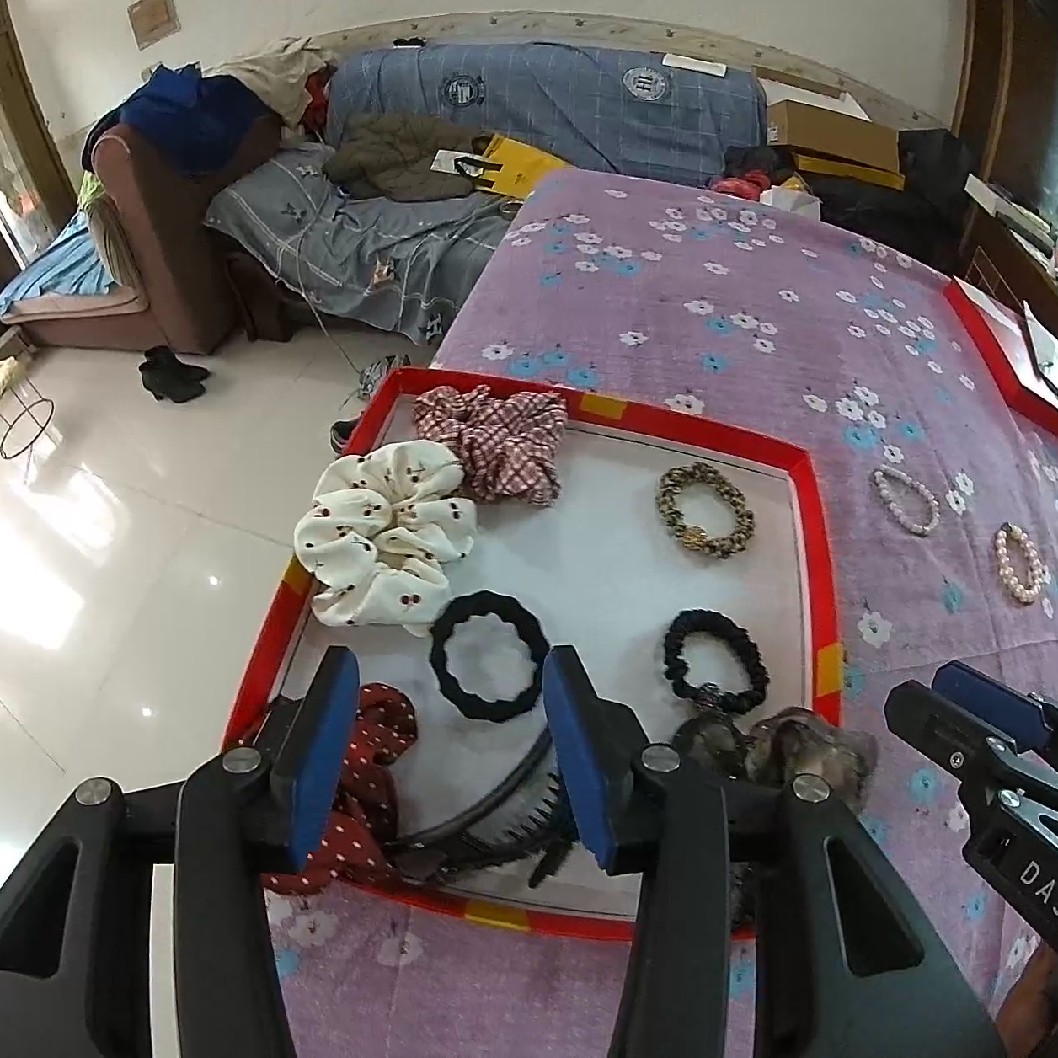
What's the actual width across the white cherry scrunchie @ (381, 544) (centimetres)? 8.4 centimetres.
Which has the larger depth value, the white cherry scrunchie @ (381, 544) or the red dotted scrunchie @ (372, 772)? The white cherry scrunchie.
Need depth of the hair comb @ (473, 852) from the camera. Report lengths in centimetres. 16.3 centimetres.
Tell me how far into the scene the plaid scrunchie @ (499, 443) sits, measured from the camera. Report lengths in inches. 10.1 inches.
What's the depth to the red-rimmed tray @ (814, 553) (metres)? 0.236 metres.
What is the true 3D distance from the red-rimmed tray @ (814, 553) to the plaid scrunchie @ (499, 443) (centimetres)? 18.7 centimetres.
